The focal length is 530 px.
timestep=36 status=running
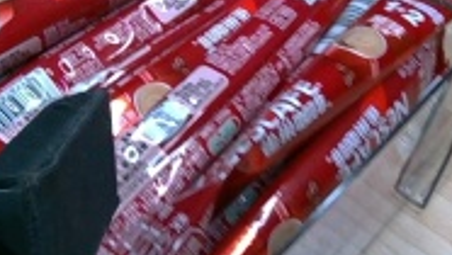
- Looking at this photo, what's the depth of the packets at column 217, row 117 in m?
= 0.148
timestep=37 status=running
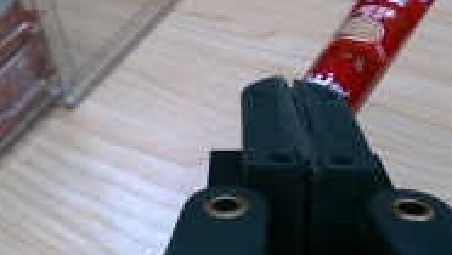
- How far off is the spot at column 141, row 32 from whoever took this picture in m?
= 0.309
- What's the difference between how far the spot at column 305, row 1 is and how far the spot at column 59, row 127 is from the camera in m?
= 0.067
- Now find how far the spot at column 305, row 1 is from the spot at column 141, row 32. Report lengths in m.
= 0.105
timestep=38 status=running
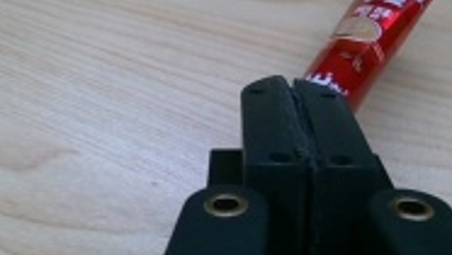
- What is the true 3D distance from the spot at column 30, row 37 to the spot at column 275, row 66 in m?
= 0.092
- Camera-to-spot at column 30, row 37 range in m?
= 0.198
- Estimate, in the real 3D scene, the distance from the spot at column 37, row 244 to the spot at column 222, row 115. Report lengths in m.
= 0.069
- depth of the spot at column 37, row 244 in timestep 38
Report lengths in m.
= 0.155
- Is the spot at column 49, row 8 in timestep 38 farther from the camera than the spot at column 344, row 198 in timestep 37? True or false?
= true
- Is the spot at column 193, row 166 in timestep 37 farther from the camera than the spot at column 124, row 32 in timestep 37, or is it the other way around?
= spot at column 124, row 32 in timestep 37
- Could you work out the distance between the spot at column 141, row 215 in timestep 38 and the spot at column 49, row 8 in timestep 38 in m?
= 0.097
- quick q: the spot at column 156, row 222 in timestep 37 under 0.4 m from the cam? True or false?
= true
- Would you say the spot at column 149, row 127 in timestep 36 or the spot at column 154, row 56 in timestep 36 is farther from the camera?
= spot at column 154, row 56 in timestep 36
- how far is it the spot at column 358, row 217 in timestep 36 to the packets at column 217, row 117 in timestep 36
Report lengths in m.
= 0.061
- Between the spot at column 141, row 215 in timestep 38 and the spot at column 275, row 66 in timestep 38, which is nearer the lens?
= spot at column 141, row 215 in timestep 38
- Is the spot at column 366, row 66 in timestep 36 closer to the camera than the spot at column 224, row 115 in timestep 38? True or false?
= true
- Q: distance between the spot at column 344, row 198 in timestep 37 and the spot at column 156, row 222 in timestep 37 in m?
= 0.159
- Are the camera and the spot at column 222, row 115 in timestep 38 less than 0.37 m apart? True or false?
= true
